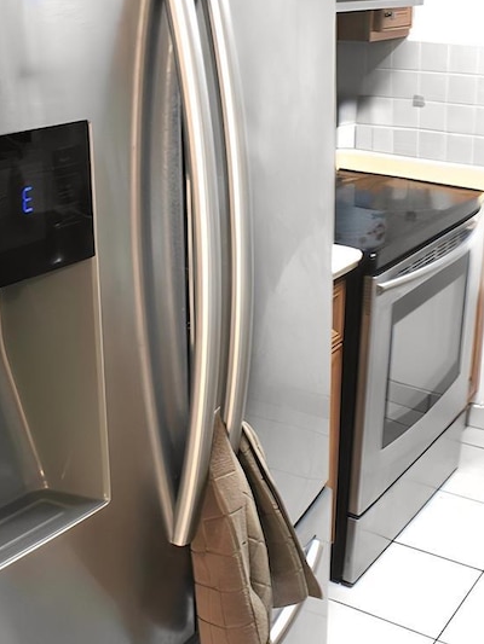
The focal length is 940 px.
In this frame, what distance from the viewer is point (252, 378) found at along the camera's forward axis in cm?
121

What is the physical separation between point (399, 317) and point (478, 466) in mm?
943

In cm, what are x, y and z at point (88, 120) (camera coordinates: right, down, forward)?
(-14, -19, 87)

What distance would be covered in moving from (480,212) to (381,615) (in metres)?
1.23

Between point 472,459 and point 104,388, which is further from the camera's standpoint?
point 472,459

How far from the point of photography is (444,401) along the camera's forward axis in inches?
112

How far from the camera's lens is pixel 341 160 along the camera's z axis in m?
3.24

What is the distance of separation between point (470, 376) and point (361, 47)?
1.17 metres

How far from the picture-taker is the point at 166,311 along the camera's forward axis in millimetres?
1014

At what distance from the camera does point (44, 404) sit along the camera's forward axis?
980 millimetres

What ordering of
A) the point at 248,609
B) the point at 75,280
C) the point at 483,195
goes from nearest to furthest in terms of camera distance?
the point at 75,280, the point at 248,609, the point at 483,195

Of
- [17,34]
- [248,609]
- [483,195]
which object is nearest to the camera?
[17,34]

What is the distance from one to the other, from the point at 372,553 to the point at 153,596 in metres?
1.57

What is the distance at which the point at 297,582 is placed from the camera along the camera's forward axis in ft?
4.00

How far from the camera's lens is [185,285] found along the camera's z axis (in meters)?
1.03

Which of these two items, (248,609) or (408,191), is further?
(408,191)

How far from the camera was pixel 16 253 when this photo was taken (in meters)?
0.85

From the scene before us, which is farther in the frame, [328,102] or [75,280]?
[328,102]

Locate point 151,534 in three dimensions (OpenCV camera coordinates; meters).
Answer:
(-0.10, 0.24, 1.08)

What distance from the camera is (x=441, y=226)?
2.56 meters

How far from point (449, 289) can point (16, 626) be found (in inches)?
79.5

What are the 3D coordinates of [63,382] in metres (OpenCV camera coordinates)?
(-0.18, 0.06, 0.96)

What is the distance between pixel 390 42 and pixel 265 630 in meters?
2.42
